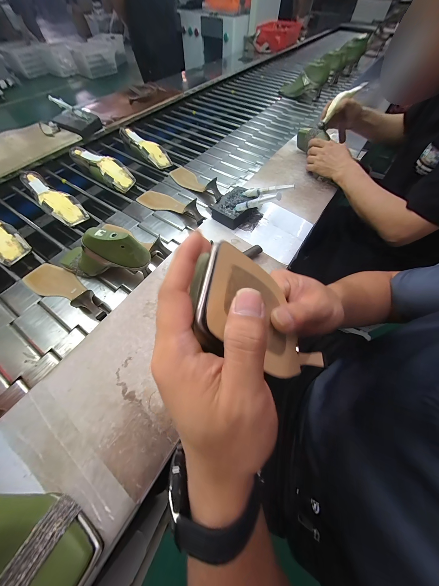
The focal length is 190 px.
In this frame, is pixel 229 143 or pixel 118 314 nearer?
pixel 118 314

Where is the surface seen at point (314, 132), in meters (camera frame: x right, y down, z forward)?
(0.310, -0.521, 0.615)

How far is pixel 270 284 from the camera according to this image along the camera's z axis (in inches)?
6.85

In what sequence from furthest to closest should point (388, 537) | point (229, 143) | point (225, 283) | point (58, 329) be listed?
point (229, 143)
point (58, 329)
point (388, 537)
point (225, 283)

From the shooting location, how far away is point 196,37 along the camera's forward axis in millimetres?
1705

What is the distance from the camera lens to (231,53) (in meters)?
1.595

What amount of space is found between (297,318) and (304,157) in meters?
0.763

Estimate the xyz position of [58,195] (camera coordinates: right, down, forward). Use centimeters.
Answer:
(-47.8, -29.0, 56.4)

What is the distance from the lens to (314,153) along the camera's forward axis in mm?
602

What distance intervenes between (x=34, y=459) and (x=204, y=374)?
14.38 inches

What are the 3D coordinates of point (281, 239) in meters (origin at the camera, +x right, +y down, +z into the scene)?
(0.159, -0.138, 0.490)

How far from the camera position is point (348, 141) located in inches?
28.44

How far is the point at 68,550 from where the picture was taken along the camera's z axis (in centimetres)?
21.3

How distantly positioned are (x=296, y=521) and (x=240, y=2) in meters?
3.041

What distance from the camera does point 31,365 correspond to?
382mm

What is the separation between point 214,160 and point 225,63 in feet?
5.419

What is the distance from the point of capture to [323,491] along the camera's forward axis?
0.875ft

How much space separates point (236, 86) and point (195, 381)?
184.4 cm

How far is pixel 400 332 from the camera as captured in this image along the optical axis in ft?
0.893

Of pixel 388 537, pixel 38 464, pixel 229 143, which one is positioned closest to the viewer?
pixel 388 537

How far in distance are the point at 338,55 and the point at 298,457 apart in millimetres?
2027

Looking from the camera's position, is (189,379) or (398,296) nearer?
(189,379)
